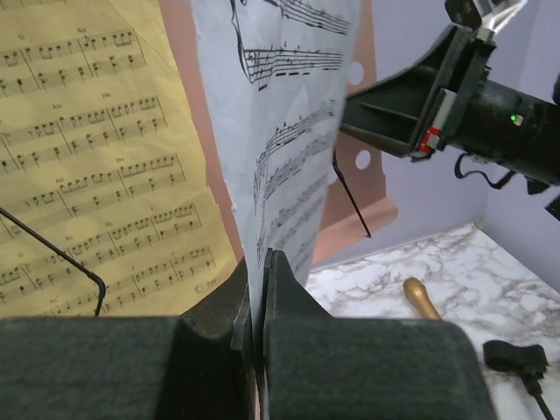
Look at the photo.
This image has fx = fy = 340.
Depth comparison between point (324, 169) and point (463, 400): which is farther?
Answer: point (324, 169)
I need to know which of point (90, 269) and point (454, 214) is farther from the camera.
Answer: point (454, 214)
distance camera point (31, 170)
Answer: 0.217 m
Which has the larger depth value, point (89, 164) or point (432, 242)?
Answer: point (432, 242)
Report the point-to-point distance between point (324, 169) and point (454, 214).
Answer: 0.914 m
